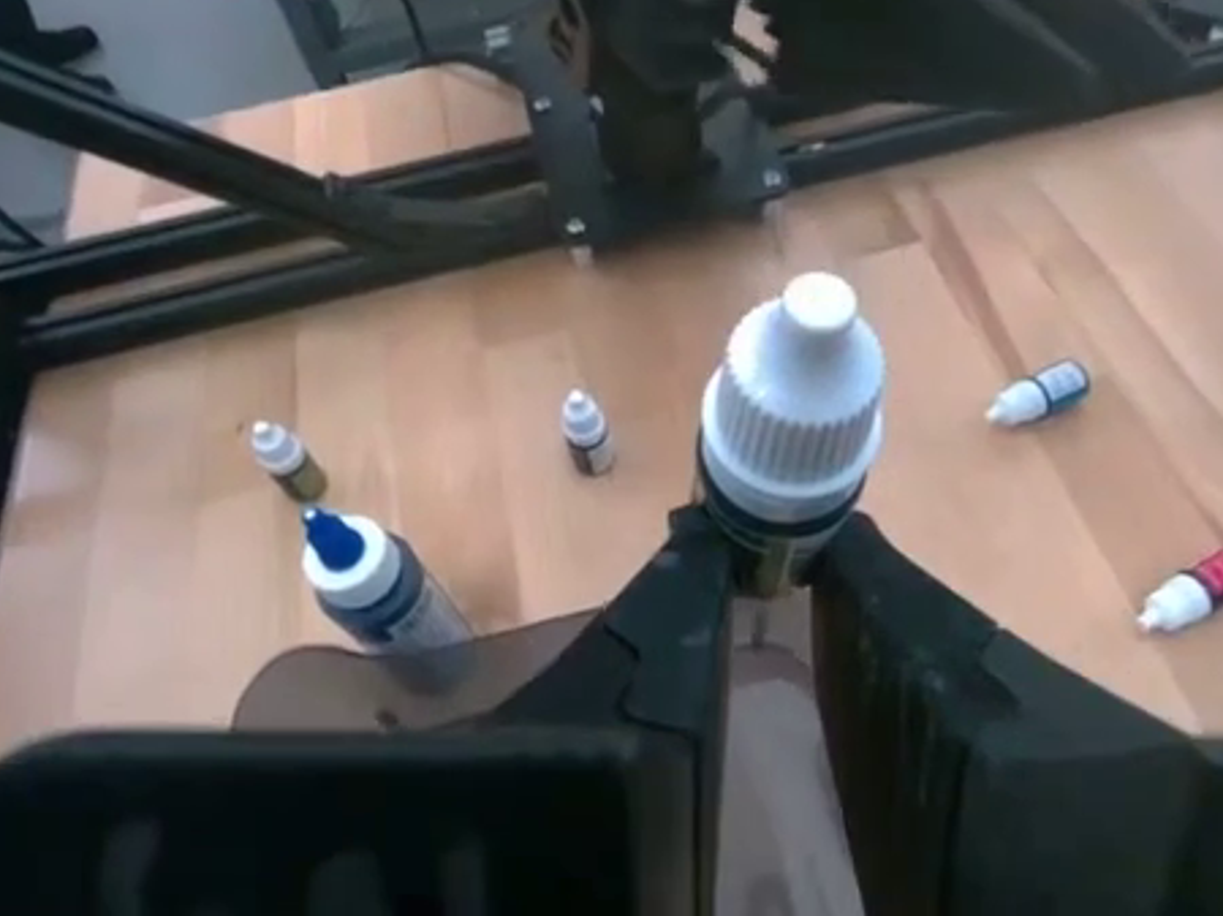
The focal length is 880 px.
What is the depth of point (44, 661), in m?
0.373
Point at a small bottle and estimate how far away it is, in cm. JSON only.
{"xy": [275, 444], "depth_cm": 37.5}
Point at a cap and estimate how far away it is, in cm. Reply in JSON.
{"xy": [794, 384], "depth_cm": 8.0}
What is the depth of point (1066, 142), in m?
0.498
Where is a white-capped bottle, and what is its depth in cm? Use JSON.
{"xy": [585, 417], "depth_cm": 37.2}
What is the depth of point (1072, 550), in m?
0.363
